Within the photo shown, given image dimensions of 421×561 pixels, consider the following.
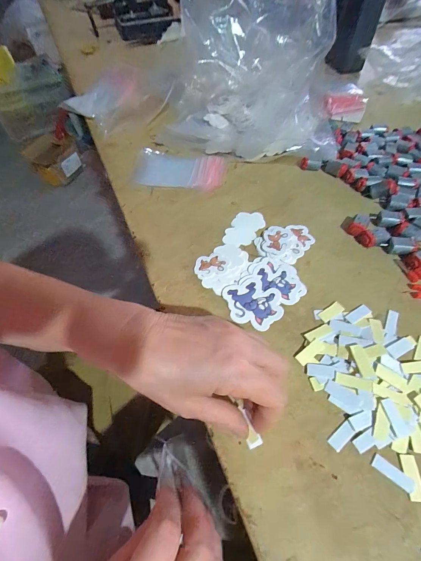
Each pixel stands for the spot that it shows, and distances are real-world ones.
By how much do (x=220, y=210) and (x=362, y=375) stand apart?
0.254 meters

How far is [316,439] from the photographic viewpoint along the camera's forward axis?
0.222m

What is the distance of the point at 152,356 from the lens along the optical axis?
0.185 meters

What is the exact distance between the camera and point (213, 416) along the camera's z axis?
20.1 cm

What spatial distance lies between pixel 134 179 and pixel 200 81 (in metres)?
0.275

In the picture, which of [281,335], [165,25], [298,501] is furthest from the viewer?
[165,25]

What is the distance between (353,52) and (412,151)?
361 millimetres

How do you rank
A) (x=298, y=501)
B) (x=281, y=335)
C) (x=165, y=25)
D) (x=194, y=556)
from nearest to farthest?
1. (x=194, y=556)
2. (x=298, y=501)
3. (x=281, y=335)
4. (x=165, y=25)

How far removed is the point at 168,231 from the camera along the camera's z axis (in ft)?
1.189

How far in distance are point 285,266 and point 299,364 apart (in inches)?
4.37

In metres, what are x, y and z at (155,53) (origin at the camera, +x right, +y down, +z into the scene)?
(-0.149, -0.613, 0.743)

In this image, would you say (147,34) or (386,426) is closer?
(386,426)

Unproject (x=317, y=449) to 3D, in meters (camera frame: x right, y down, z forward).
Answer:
(0.085, 0.134, 0.218)

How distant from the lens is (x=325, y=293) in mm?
295

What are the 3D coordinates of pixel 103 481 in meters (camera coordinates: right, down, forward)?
(-0.118, 0.221, 0.303)

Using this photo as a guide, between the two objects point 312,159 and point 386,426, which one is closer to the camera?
point 386,426

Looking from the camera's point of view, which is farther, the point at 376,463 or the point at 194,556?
the point at 376,463

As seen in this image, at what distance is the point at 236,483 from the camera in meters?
0.207

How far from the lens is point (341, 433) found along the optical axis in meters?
0.222

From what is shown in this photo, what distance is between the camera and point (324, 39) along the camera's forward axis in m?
0.500

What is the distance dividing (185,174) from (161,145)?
10.8 cm

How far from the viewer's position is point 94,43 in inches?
32.91

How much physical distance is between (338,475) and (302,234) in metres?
0.245
